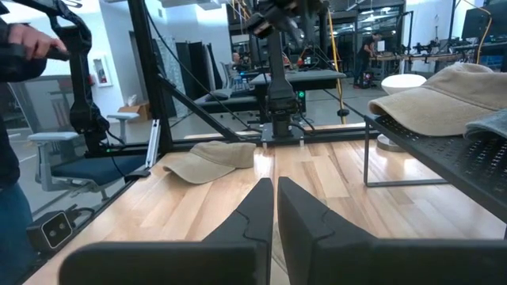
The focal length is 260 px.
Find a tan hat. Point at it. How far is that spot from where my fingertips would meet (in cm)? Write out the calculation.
Where the fingertips would meet: pixel (276, 188), depth ≈ 10.9 cm
Tan hat: pixel (215, 157), depth ≈ 60.4 cm
Forward = object depth - fingertip depth = 60.4 - 10.9 = 49.5 cm
Right of the fingertips ≈ -9.3 cm
Down from the fingertips ≈ 1.1 cm
Total distance = √(forward² + right² + down²) = √(49.5² + (-9.3)² + 1.1²) = 50.4 cm
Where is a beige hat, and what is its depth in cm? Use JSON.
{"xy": [462, 95], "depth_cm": 31.7}
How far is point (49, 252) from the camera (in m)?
0.38
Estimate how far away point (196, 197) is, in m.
0.52
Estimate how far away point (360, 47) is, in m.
4.28
